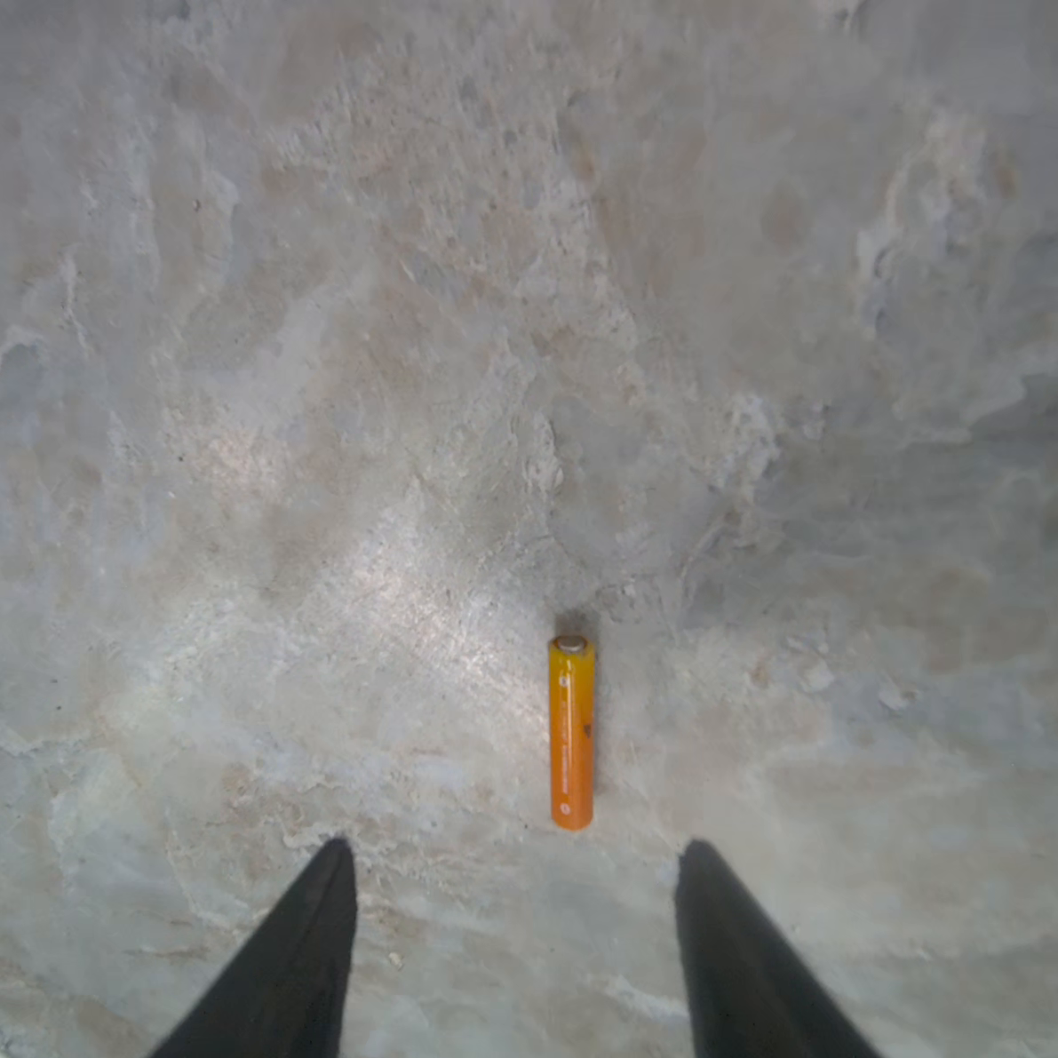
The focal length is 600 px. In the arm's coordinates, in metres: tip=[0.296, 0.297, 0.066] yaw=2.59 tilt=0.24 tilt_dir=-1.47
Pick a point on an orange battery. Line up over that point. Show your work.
Orange battery: pixel (570, 649)
Where the gripper would land: (541, 699)
Gap right in the image: about 0.007 m
Gap up in the image: about 0.016 m
Image right, in the arm's axes = (cos(yaw), sin(yaw)) = (cos(2.59), sin(2.59)) = (-0.852, 0.524)
Image up, in the arm's axes = (-sin(yaw), cos(yaw)) = (-0.524, -0.852)
Move = gap right * image right + gap up * image up = 0.007 * (-0.852, 0.524) + 0.016 * (-0.524, -0.852) = (-0.014, -0.010) m
New position = tip + move = (0.296, 0.297) + (-0.014, -0.010) = (0.282, 0.287) m
Length of the move = sqrt((-0.014)^2 + (-0.010)^2) = 0.017 m
Lined up before the move (within 0.02 m)? 0.017 < 0.02, so yes
